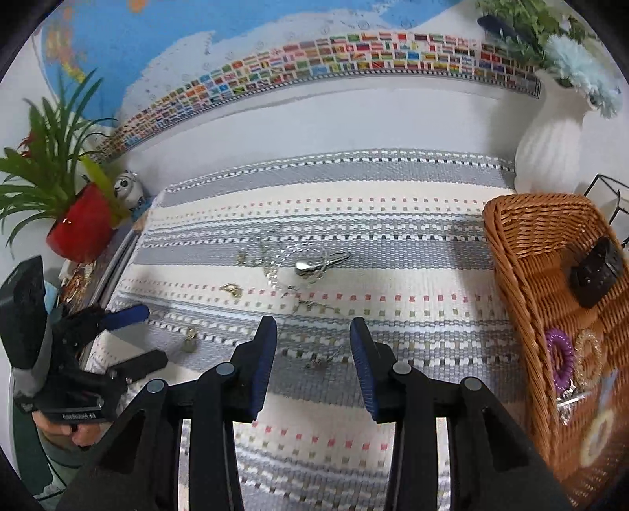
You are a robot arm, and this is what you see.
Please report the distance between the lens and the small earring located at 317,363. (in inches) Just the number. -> 7.2
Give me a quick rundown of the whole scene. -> Small pieces of jewellery, including a silvery chain, are spread on a grey and cream striped woven cloth. A brown wicker basket with coil hair ties and a black claw clip is on the right, and a spiky green plant is on the left. Black gripper jaws come in from the bottom, and a world map with rows of flags is at the top.
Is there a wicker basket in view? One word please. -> Yes
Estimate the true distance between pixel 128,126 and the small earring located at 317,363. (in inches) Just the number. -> 20.0
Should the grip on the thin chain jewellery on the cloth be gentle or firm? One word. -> Gentle
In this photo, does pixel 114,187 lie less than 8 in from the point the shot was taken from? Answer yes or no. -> no
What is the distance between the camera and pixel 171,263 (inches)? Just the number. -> 11.7
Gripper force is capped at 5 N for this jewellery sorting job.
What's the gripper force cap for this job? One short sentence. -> The gripper force is capped at 5 N.
